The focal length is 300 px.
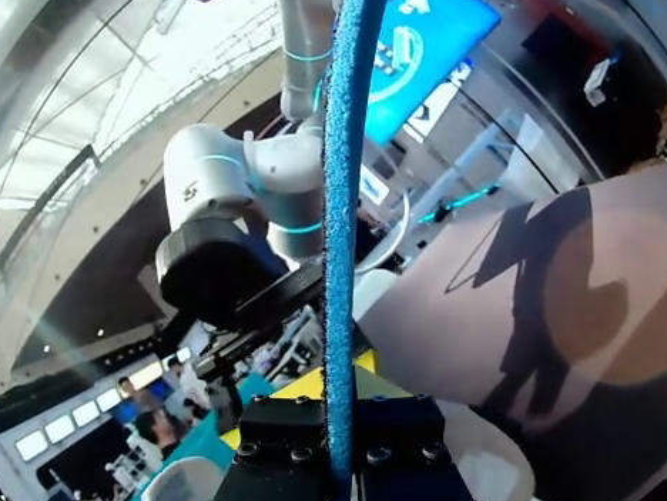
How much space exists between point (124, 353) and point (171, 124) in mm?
5335

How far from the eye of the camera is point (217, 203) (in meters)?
0.245

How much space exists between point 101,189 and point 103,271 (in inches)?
73.36

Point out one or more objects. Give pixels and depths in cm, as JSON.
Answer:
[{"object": "insole", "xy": [345, 187], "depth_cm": 6.0}]

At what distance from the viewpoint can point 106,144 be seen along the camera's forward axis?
4.409 meters

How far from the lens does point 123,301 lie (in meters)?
5.882

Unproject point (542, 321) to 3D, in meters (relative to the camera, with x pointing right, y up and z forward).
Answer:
(0.195, -0.067, 0.228)

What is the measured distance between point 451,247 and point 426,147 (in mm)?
4136

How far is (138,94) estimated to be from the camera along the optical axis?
13.680 feet

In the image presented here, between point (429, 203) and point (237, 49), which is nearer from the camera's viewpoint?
point (429, 203)

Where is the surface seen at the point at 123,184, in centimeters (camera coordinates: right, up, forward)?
(-419.2, 130.0, 484.7)

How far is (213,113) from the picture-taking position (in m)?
5.062

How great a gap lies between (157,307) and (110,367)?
80.17 inches

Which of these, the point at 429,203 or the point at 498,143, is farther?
the point at 498,143

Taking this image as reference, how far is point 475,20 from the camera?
3.583ft

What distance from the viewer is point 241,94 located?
511.1 cm

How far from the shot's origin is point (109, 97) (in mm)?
3990

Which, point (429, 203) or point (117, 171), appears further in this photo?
point (117, 171)
